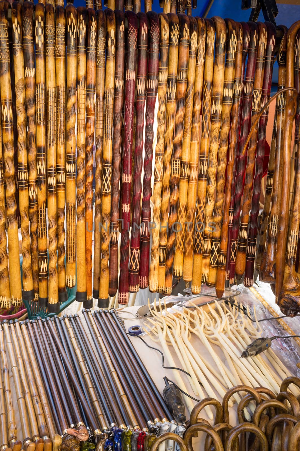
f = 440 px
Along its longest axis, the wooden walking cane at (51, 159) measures 2.9 feet.
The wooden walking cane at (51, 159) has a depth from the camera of 4.2 feet.
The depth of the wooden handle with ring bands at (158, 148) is 4.3 feet.
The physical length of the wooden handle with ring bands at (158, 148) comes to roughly 2.8 feet.
